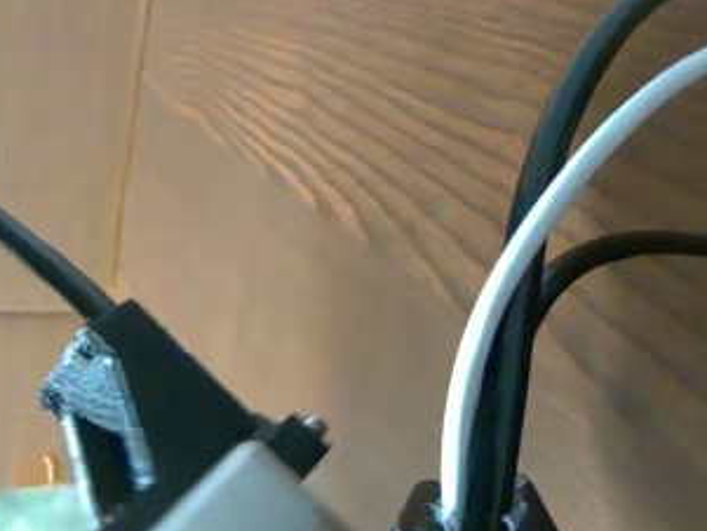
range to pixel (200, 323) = 60.1 cm
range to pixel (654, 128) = 21.7 cm
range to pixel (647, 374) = 21.3 cm
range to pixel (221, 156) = 57.4 cm
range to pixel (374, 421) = 35.5 cm
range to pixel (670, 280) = 20.8 cm
